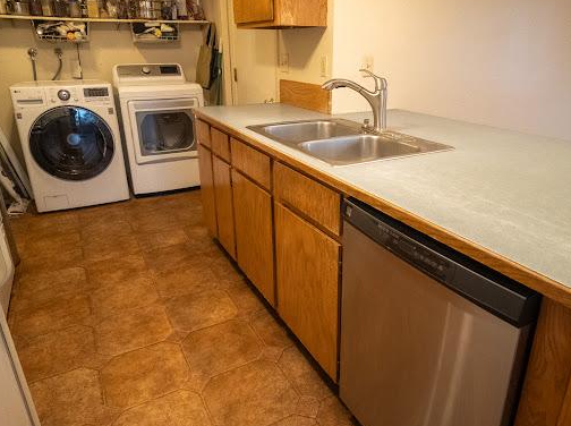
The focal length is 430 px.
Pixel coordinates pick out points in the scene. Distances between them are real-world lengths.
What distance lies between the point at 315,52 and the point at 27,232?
232cm

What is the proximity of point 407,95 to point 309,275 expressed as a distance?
1505 millimetres

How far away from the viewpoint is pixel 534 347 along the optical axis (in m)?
0.78

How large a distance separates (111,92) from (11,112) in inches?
40.0

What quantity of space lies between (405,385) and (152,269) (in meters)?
1.81

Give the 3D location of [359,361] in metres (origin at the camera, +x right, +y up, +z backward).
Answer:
(0.23, -0.46, -1.29)

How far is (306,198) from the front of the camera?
1.45 meters

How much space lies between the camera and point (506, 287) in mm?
767

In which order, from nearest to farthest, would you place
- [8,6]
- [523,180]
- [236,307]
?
[523,180], [236,307], [8,6]

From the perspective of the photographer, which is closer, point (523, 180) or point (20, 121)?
point (523, 180)

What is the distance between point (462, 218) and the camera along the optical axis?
0.91m

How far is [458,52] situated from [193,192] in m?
2.38

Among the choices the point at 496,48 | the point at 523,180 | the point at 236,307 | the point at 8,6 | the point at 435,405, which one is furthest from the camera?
the point at 8,6

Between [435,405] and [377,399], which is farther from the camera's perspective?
[377,399]

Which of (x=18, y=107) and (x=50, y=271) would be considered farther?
(x=18, y=107)

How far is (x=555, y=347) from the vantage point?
746 millimetres

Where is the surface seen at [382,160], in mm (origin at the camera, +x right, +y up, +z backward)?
(317, 172, -1385)

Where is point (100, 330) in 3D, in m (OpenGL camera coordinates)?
(-0.86, -0.54, -1.98)

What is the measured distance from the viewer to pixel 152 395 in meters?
1.60

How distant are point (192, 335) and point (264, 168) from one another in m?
0.83

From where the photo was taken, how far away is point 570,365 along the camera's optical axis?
729mm

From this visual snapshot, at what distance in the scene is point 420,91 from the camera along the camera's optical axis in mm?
2570

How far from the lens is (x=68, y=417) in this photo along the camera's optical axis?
151cm
